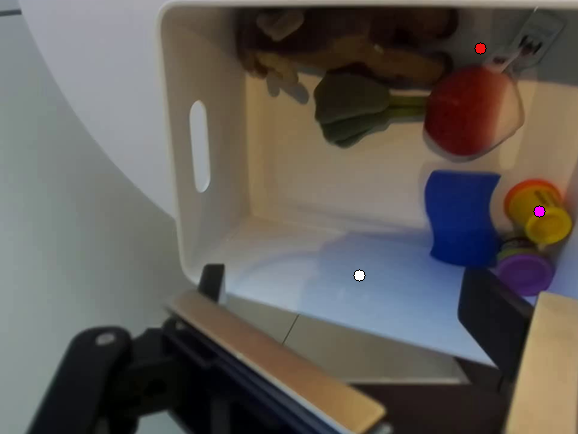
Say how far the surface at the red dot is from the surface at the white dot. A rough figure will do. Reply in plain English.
Straight line: 264 mm.
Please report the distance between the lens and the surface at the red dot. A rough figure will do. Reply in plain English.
Somewhere near 436 mm.
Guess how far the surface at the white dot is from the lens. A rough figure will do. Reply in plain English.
About 517 mm from the camera.
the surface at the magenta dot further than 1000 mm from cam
No.
